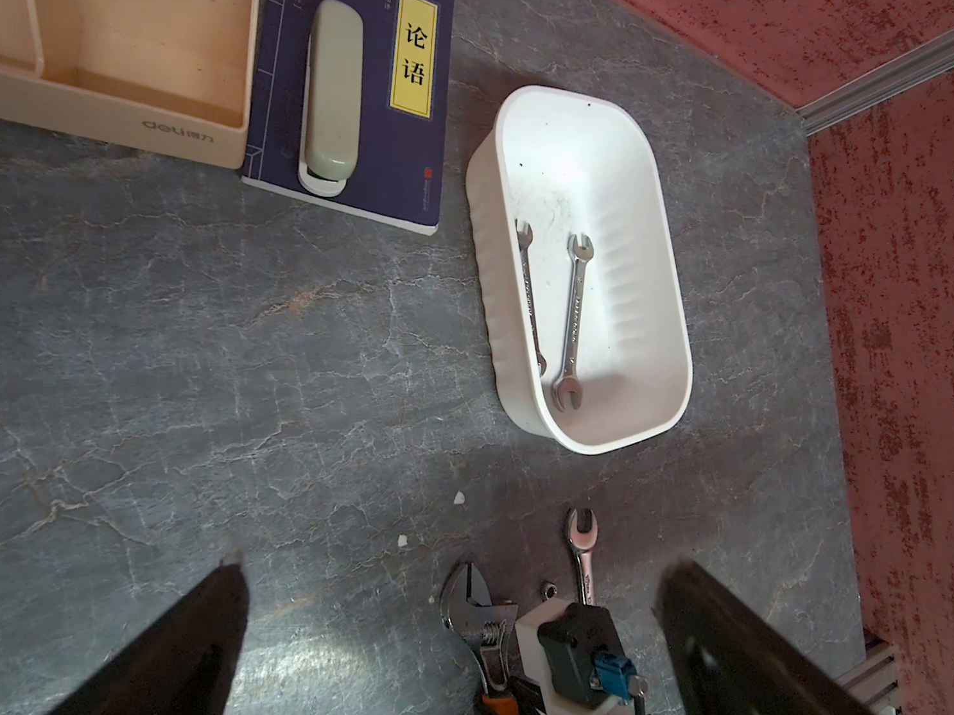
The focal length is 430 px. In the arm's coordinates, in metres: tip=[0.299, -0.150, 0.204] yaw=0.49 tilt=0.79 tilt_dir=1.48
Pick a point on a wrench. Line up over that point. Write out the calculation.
Wrench: at (568, 391)
Going straight down, the gripper lands at: (300, 478)
Offset right in the picture ~ 0.210 m
Offset up in the picture ~ 0.054 m
Picture right, in the arm's axes = (cos(yaw), sin(yaw)) = (cos(0.49), sin(0.49)) = (0.882, 0.471)
Picture up, in the arm's axes = (-sin(yaw), cos(yaw)) = (-0.471, 0.882)
Move = offset right * picture right + offset up * picture up = 0.210 * (0.882, 0.471) + 0.054 * (-0.471, 0.882) = (0.160, 0.147) m
Target = tip + move = (0.299, -0.150) + (0.160, 0.147) = (0.459, -0.003) m
Distance to move = sqrt(0.160**2 + 0.147**2) = 0.217 m
Lined up before moving (within 0.02 m)? 0.217 >= 0.02, so no
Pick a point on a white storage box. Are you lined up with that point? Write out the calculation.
White storage box: at (563, 163)
Going straight down, the gripper lands at: (300, 478)
Offset right in the picture ~ 0.213 m
Offset up in the picture ~ 0.247 m
Picture right, in the arm's axes = (cos(yaw), sin(yaw)) = (cos(0.49), sin(0.49)) = (0.882, 0.471)
Picture up, in the arm's axes = (-sin(yaw), cos(yaw)) = (-0.471, 0.882)
Move = offset right * picture right + offset up * picture up = 0.213 * (0.882, 0.471) + 0.247 * (-0.471, 0.882) = (0.072, 0.318) m
Target = tip + move = (0.299, -0.150) + (0.072, 0.318) = (0.371, 0.168) m
Distance to move = sqrt(0.072**2 + 0.318**2) = 0.326 m
Lined up (within 0.02 m)? 0.326 >= 0.02, so no
